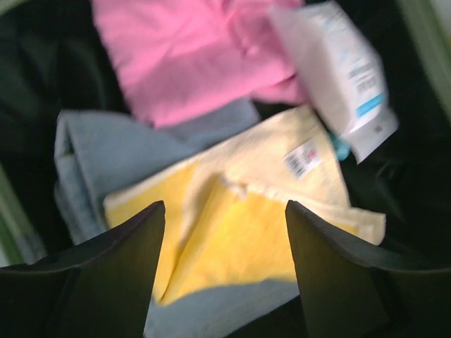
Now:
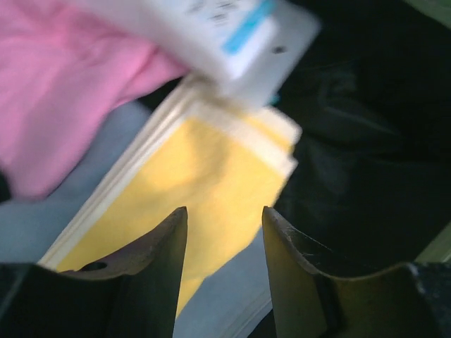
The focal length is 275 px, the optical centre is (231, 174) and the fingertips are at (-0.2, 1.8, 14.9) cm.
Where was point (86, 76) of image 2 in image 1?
[242, 64]
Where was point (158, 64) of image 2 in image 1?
[291, 87]
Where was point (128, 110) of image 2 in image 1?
[247, 105]
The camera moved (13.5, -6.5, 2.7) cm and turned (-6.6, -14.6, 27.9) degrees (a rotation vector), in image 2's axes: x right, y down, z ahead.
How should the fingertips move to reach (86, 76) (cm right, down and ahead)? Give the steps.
Match in image 1: (242, 64)
Lens distortion: small
With the camera's turn undone = (242, 64) rotated by (6.6, 14.6, -27.9) degrees = (248, 15)
Disparity in x = 248 − 86 = 162 px
Pixels from centre = 248 − 231 = 17 px
Depth = (focal length × move right − pixels from centre × move ahead) ÷ disparity = (275 × 13.5 − 17 × 2.7) ÷ 162 = (3712.5 − 45.9) ÷ 162 = 3666.6 ÷ 162 = 22.6 cm
Right of the camera ≈ -12.1 cm
Down from the camera ≈ -8.2 cm
Offset = (right, down, depth) − fingertips = (-12.1, -8.2, 22.6) − (-0.2, 1.8, 14.9) = (-11.9, -10.0, 7.7) cm
Between the fingers? no
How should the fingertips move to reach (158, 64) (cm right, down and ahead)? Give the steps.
Match in image 1: (291, 87)
Lens distortion: small
With the camera's turn undone = (291, 87) rotated by (6.6, 14.6, -27.9) degrees = (308, 5)
Disparity in x = 308 − 158 = 150 px
Pixels from centre = 308 − 231 = 77 px
Depth = (focal length × move right − pixels from centre × move ahead) ÷ disparity = (275 × 13.5 − 77 × 2.7) ÷ 150 = (3712.5 − 207.9) ÷ 150 = 3504.6 ÷ 150 = 23.4 cm
Right of the camera = (x − centre x) × depth ÷ focal length = (158 − 231) × 23.4 ÷ 275 = -6.2 cm
Down from the camera = (y − centre y) × depth ÷ focal length = (64 − 174) × 23.4 ÷ 275 = -9.4 cm
Offset = (right, down, depth) − fingertips = (-6.2, -9.4, 23.4) − (-0.2, 1.8, 14.9) = (-6.0, -11.2, 8.5) cm
Between the fingers? no
